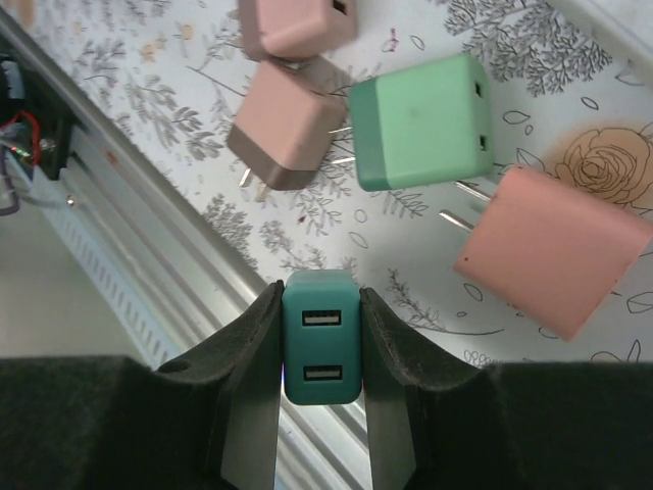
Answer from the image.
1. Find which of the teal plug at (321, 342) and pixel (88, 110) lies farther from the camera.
Pixel (88, 110), I'd say.
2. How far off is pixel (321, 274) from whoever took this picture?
148 mm from the camera.
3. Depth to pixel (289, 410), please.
The camera is 91 mm from pixel (289, 410).
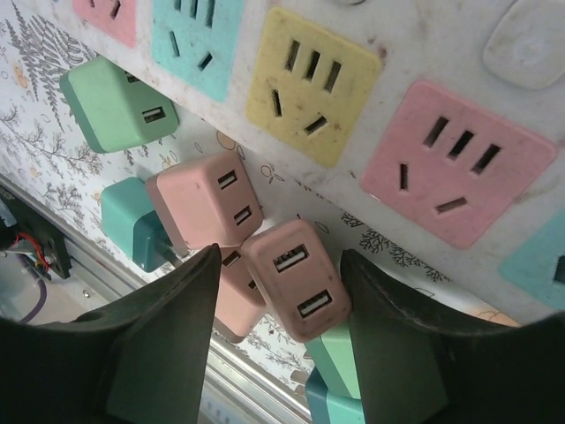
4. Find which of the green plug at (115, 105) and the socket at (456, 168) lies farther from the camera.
The green plug, I'd say.
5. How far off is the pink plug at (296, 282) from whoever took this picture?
126 mm from the camera.
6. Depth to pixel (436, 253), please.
The camera is 96 mm from pixel (436, 253).
